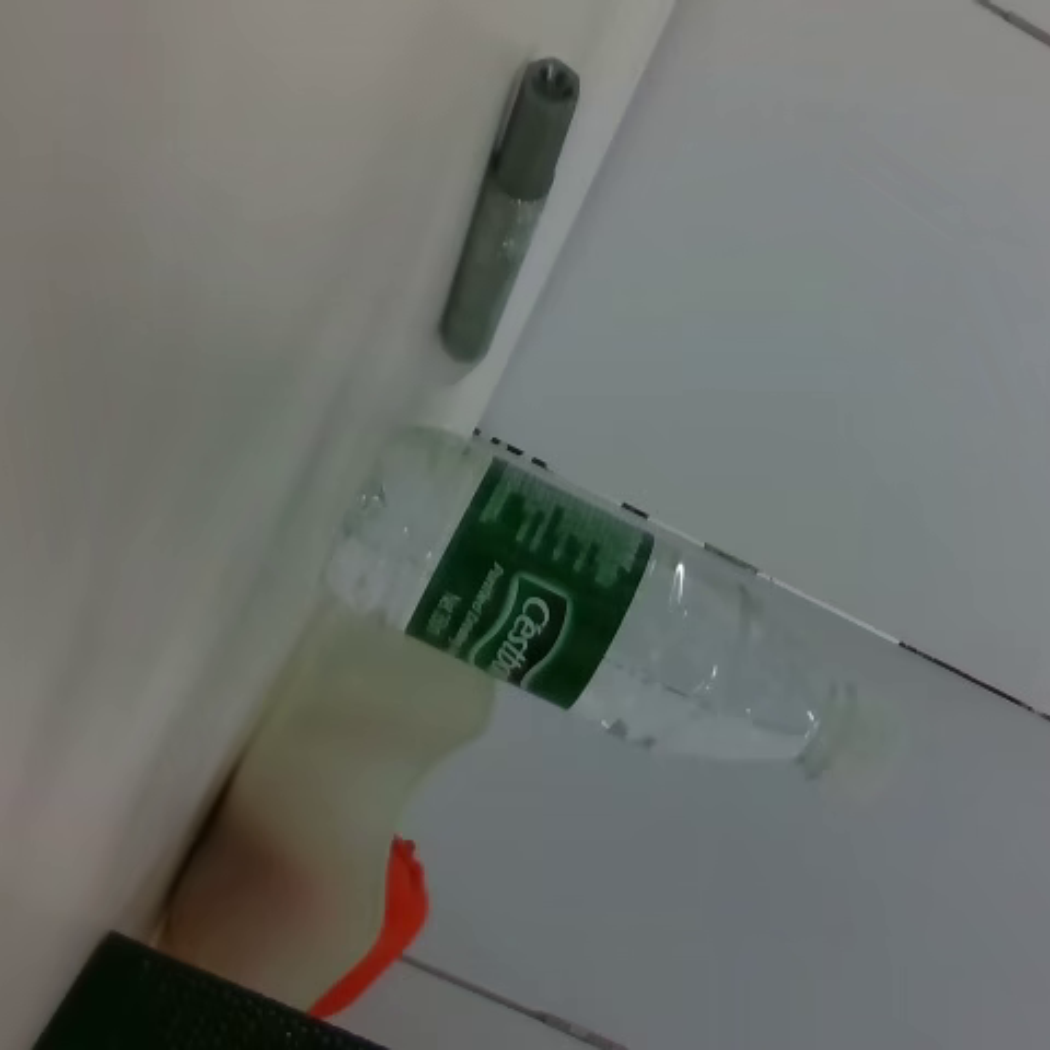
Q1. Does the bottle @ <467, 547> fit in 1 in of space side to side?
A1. no

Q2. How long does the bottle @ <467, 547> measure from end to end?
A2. 6.2 in

